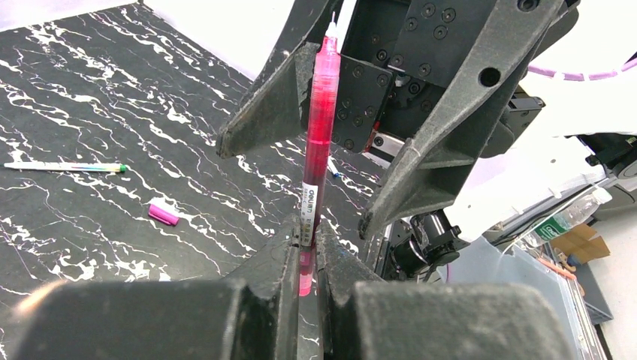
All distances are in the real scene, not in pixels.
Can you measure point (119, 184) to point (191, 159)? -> approximately 119 millimeters
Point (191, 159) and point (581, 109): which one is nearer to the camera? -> point (581, 109)
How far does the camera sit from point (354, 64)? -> approximately 182 millimeters
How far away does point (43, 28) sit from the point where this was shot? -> approximately 560 millimeters
